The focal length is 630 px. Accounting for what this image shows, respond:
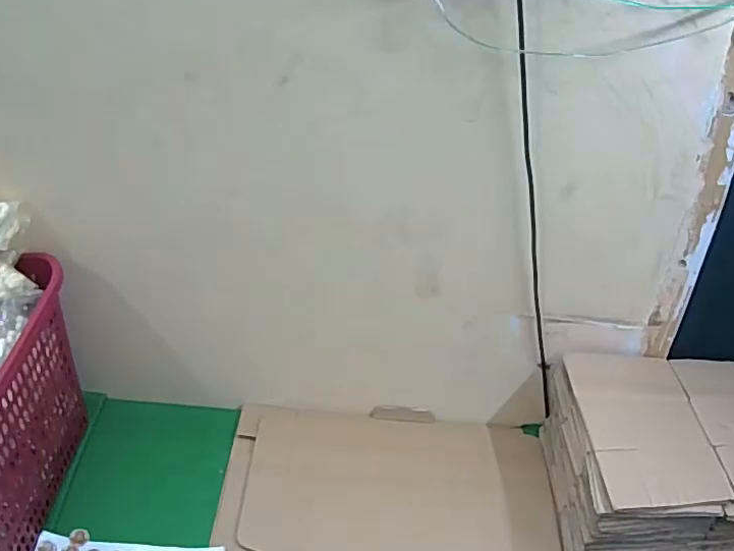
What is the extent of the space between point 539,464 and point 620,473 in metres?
0.245

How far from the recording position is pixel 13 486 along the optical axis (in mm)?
720

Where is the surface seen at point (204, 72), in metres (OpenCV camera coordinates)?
(-0.207, -0.265, 0.757)

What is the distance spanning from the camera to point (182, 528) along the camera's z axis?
0.858m

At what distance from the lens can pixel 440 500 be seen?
0.901m

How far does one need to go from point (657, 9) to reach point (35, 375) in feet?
3.114

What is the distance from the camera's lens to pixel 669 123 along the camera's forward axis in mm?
741

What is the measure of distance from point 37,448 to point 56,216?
1.145 feet

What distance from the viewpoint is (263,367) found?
3.324ft

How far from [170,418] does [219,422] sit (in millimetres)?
89

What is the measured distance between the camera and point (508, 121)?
759mm

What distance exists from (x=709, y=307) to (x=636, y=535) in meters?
0.378

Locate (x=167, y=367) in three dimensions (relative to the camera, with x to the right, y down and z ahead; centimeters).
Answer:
(-34.2, 14.9, 102.5)

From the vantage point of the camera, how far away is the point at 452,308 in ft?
3.048

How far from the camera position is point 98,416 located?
99.9cm

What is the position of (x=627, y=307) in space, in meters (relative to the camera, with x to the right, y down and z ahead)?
(0.401, 0.041, 0.910)

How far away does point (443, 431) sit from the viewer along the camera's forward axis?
41.04 inches
